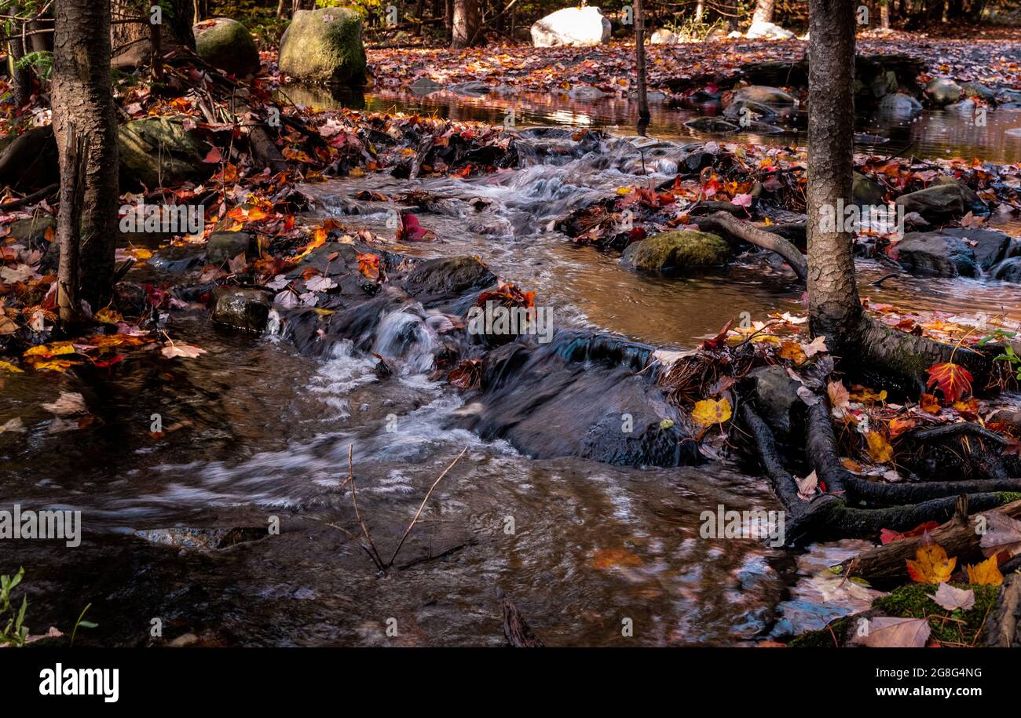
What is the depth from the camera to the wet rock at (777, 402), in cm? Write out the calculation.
Edges: (779, 365), (779, 437)
Real span parallel to the image plane ≈ 35.1 cm
Apparent span = 437 - 365 = 72 px
Focal length ≈ 810 px
Distance = focal length × real span / apparent span = 810 × 35.1 / 72 = 394.9 cm
